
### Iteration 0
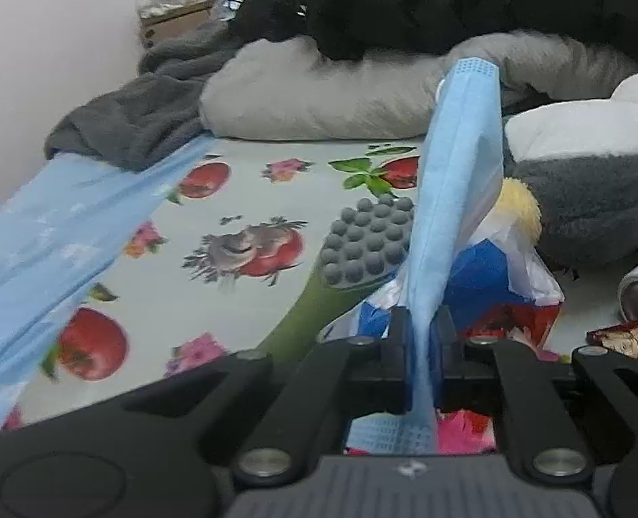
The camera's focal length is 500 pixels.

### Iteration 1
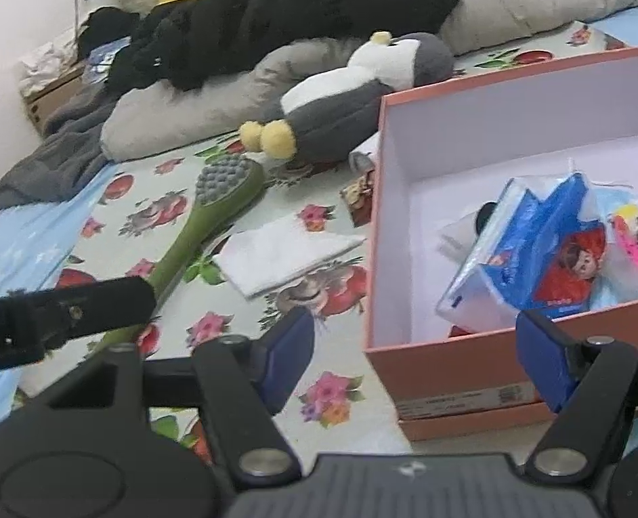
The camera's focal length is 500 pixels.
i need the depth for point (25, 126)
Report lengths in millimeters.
1839 mm, roughly.

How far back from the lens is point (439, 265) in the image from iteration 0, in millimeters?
Depth: 149 mm.

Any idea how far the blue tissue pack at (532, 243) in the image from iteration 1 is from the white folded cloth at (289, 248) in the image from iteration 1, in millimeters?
Around 309 mm, point to point.

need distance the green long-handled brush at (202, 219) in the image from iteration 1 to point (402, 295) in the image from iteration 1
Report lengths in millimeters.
Straight line: 333 mm.

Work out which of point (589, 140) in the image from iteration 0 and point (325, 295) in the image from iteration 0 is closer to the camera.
Closer: point (589, 140) in the image from iteration 0

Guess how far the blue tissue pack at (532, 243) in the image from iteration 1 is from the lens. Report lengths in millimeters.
That's 343 mm.

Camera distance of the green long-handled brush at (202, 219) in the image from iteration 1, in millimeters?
The green long-handled brush at (202, 219) in the image from iteration 1 sits about 655 mm away.

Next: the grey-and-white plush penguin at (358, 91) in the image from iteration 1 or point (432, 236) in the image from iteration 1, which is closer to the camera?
The nearer one is point (432, 236) in the image from iteration 1.

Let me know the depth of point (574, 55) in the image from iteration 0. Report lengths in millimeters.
Its depth is about 454 mm.

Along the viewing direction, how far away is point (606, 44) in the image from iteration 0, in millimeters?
The depth is 431 mm.

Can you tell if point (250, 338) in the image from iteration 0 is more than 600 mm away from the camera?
no

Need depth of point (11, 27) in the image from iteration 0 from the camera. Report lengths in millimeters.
I'd say 1185 mm.

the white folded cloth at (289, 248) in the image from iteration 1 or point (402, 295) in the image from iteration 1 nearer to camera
Should be point (402, 295) in the image from iteration 1.

